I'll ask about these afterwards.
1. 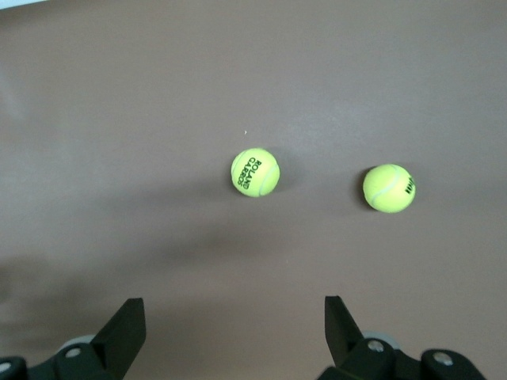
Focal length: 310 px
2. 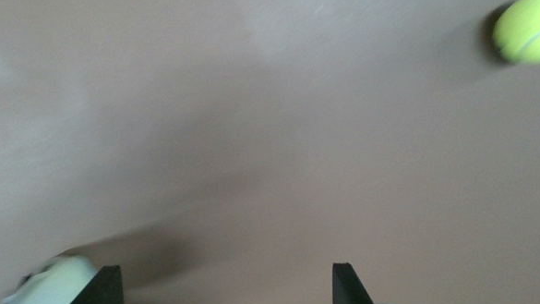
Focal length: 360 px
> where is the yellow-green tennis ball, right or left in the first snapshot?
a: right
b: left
a
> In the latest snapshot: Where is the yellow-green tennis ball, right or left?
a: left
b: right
b
